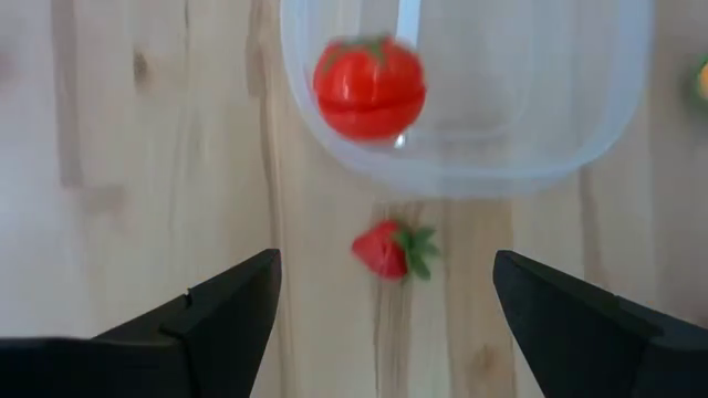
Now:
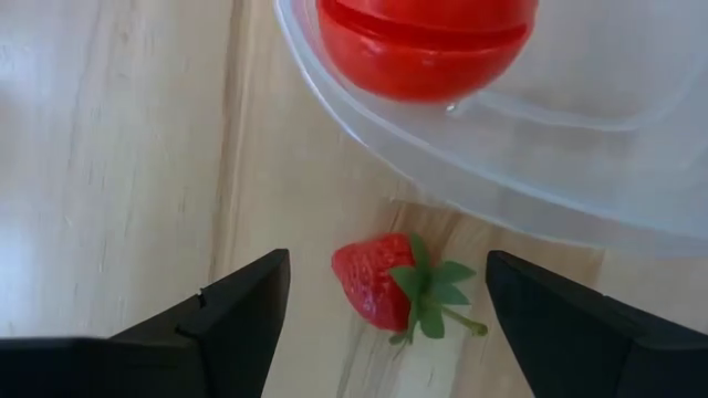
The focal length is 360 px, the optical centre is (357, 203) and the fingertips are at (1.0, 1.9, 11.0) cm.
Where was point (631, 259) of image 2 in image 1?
[524, 200]
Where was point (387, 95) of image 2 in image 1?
[360, 139]
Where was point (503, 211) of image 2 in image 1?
[444, 189]
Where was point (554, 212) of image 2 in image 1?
[473, 182]
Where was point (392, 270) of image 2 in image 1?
[389, 241]
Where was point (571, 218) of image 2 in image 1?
[483, 183]
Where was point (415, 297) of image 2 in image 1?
[407, 252]
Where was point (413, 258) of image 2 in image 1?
[400, 232]
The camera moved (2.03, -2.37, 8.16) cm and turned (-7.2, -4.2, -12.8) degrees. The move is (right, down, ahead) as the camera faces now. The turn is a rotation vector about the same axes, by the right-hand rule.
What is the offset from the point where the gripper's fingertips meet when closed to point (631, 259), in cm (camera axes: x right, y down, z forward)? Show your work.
Match in image 1: (524, 200)
Lens distortion: small
Corrected for the turn = (524, 200) rotated by (7.2, 4.2, 12.8) degrees = (559, 196)
Shift in x = 559 - 631 = -72 px
Pixels from centre = 559 - 357 = 202 px
Depth = (focal length * move right - pixels from centre * move ahead) / shift = (360 * 2.03 - 202 * 8.16) / (-72) = (730.8 - 1648.32) / (-72) = -917.52 / (-72) = 12.7 cm
Right of the camera: about 9.8 cm
Down from the camera: about 2.0 cm
Offset = (right, down, depth) - fingertips = (9.8, 2.0, 12.7) - (1.0, 1.9, 11.0) = (8.8, 0.1, 1.7) cm
Between the fingers? no
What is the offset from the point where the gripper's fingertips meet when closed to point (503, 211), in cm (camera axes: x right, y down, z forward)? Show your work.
Match in image 1: (444, 189)
Lens distortion: small
Corrected for the turn = (444, 189) rotated by (7.2, 4.2, 12.8) degrees = (479, 166)
Shift in y = 166 - 211 = -45 px
Pixels from centre = 166 - 203 = -37 px
Depth = (focal length * move down - pixels from centre * move ahead) / shift = (360 * (-2.37) - (-37) * 8.16) / (-45) = (-853.2 - (-301.92)) / (-45) = -551.28 / (-45) = 12.3 cm
Right of the camera = (x - centre x) * depth / focal length = (503 - 357) * 12.3 / 360 = 5.0 cm
Down from the camera = (y - centre y) * depth / focal length = (211 - 203) * 12.3 / 360 = 0.3 cm
Offset = (right, down, depth) - fingertips = (5.0, 0.3, 12.3) - (1.0, 1.9, 11.0) = (4.0, -1.6, 1.3) cm
Between the fingers? no
